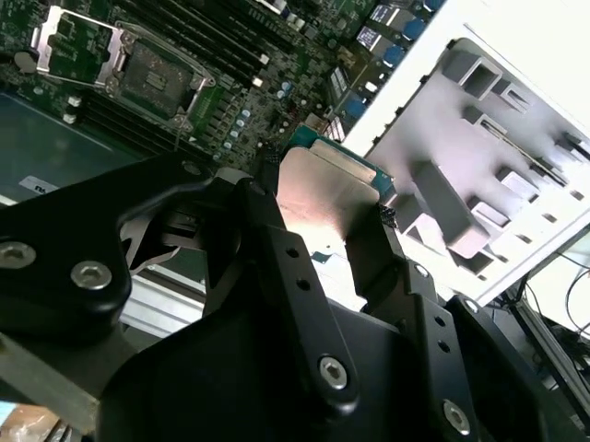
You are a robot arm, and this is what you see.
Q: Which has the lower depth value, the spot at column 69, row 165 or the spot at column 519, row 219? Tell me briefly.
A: Going with the spot at column 69, row 165.
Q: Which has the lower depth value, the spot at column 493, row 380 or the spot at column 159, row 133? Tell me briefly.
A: Going with the spot at column 493, row 380.
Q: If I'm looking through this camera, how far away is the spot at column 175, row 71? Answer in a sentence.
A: I'd estimate 35.7 centimetres.
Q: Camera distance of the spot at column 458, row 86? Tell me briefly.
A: Roughly 37.8 centimetres.
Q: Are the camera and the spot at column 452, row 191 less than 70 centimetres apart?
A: Yes
